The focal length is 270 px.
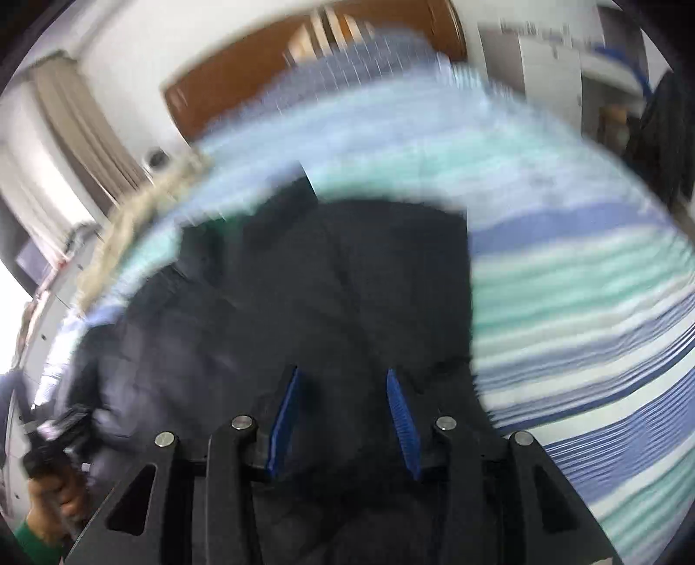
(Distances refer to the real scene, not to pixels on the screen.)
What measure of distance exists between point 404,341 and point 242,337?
125 millimetres

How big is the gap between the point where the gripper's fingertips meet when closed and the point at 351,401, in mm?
28

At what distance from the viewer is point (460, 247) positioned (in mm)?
197

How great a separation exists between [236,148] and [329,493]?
3.063 ft

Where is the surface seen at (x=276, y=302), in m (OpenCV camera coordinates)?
(-0.052, 0.001, 0.213)

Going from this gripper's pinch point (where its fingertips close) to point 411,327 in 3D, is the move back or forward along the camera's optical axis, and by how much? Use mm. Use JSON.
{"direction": "forward", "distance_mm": 38}

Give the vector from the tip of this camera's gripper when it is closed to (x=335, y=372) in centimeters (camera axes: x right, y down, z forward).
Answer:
(-0.5, 0.8, 3.4)

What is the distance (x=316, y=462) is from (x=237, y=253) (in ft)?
0.76

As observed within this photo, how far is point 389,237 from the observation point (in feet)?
0.73

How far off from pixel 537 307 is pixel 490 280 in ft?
0.14

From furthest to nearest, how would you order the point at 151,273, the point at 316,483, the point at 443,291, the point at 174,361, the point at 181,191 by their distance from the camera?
the point at 181,191 → the point at 151,273 → the point at 174,361 → the point at 443,291 → the point at 316,483

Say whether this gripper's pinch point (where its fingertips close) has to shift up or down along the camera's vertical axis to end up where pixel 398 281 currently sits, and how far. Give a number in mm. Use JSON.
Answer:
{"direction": "up", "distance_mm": 51}

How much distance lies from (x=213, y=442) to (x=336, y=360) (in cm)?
11.0

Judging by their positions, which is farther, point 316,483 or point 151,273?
point 151,273

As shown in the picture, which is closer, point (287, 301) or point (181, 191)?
point (287, 301)

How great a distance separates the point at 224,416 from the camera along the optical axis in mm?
162

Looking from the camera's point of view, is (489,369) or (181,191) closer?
(489,369)

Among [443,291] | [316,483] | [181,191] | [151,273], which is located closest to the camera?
[316,483]

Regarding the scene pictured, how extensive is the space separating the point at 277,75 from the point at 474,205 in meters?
1.47

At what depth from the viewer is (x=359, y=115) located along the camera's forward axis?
0.53 m

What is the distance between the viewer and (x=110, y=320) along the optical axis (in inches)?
13.01

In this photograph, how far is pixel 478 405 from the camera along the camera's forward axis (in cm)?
12.9

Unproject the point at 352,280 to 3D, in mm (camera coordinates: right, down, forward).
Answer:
(9, -15, 202)

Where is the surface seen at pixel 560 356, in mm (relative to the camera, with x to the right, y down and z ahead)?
(141, 35, 127)

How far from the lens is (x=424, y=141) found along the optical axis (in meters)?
0.34

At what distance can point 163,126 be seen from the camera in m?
1.37

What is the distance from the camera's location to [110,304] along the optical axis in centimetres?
37.8
